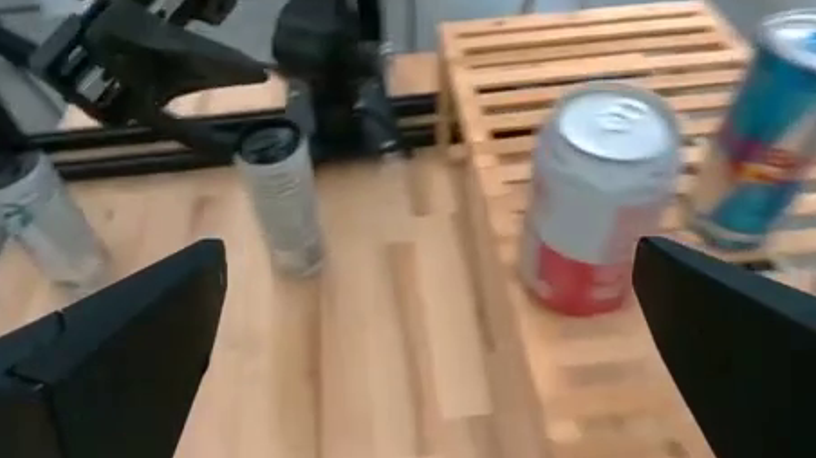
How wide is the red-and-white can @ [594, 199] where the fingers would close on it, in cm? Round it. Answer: Around 6 centimetres, I'd say.
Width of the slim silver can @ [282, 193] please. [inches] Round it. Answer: Something like 2 inches.
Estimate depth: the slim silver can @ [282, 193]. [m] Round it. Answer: The camera is 0.47 metres from the slim silver can @ [282, 193].
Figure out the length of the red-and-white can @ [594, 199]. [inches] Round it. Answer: Best guess, 5 inches.
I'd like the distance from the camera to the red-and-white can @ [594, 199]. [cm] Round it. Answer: 25 centimetres, roughly.
